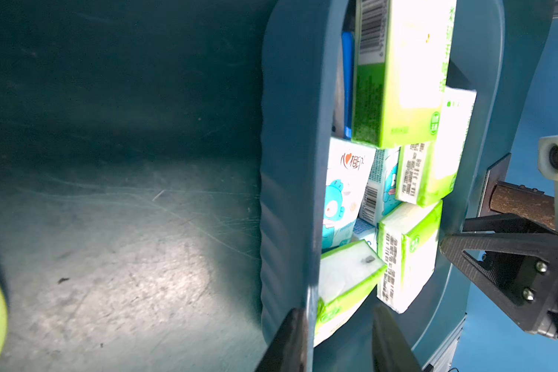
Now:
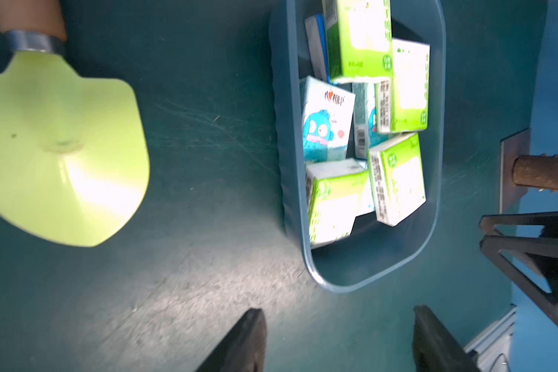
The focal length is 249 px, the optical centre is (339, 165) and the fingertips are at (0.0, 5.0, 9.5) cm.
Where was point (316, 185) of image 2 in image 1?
[324, 309]
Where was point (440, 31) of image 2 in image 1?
[494, 70]
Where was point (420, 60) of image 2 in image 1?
[465, 114]
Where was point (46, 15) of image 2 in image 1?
out of view
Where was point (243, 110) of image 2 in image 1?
[209, 176]
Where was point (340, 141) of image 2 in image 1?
[349, 217]
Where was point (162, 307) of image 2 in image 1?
out of view
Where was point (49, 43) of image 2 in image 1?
out of view
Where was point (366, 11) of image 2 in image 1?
[424, 48]
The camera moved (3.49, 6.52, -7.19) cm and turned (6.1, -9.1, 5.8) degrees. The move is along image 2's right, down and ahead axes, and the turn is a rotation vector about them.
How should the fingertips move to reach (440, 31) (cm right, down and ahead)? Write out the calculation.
In image 1: (494, 70)
Lens distortion: small
Without the rotation = (494, 70) rotated by (-6.1, 9.1, -5.8) degrees = (537, 72)
Disparity in x = 537 - 440 = 97 px
Pixels from centre = 537 - 339 = 198 px
Depth = (focal length × move right - pixels from centre × move ahead) / disparity = (249 × 3.49 - 198 × (-7.19)) / 97 = (869.01 - (-1423.62)) / 97 = 2292.63 / 97 = 23.6 cm
Right of the camera ≈ 9.6 cm
Down from the camera ≈ -12.0 cm
Offset = (right, down, depth) - fingertips = (9.6, -12.0, 23.6) - (0.0, 5.0, 9.5) = (9.6, -17.0, 14.1) cm
Between the fingers? no
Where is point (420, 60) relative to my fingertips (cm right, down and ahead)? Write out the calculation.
In image 1: (465, 114)
Lens distortion: small
Without the rotation = (465, 114) rotated by (-6.1, 9.1, -5.8) degrees = (511, 122)
Disparity in x = 511 - 420 = 91 px
Pixels from centre = 511 - 339 = 172 px
Depth = (focal length × move right - pixels from centre × move ahead) / disparity = (249 × 3.49 - 172 × (-7.19)) / 91 = (869.01 - (-1236.68)) / 91 = 2105.69 / 91 = 23.1 cm
Right of the camera ≈ 7.6 cm
Down from the camera ≈ -9.2 cm
Offset = (right, down, depth) - fingertips = (7.6, -9.2, 23.1) - (0.0, 5.0, 9.5) = (7.6, -14.2, 13.6) cm
Between the fingers? no
